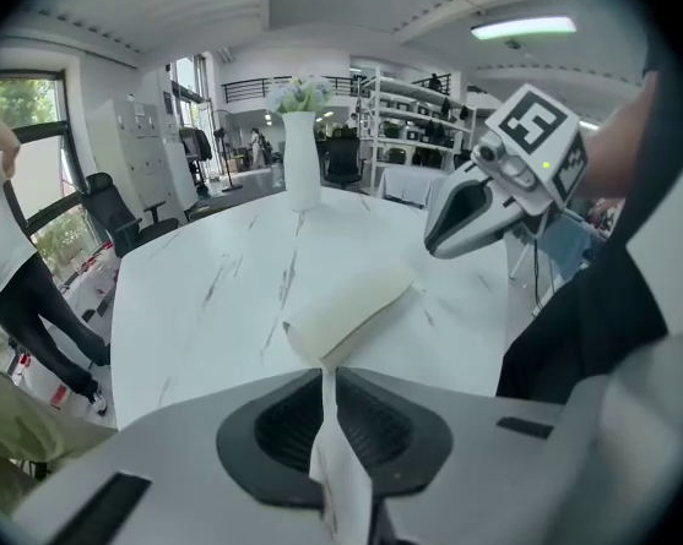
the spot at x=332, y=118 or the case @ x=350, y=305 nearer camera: case @ x=350, y=305
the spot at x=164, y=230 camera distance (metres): 1.172
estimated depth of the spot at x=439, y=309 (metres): 0.214
